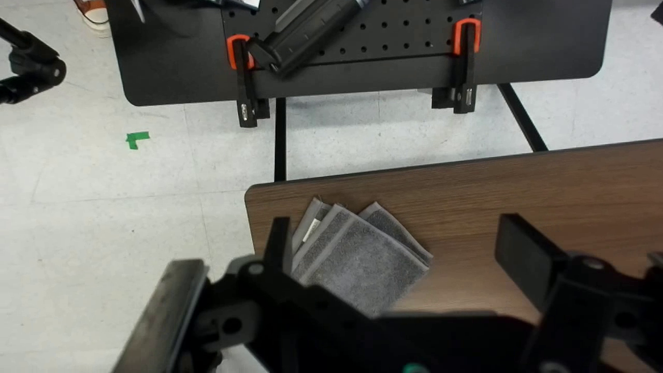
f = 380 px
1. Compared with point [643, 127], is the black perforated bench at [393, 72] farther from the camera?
nope
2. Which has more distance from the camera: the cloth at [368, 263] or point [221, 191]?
point [221, 191]
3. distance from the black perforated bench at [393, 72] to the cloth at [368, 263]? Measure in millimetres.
274 millimetres
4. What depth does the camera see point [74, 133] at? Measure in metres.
1.248 metres
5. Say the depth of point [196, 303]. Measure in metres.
0.098 metres
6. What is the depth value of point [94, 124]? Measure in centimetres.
124.0 centimetres
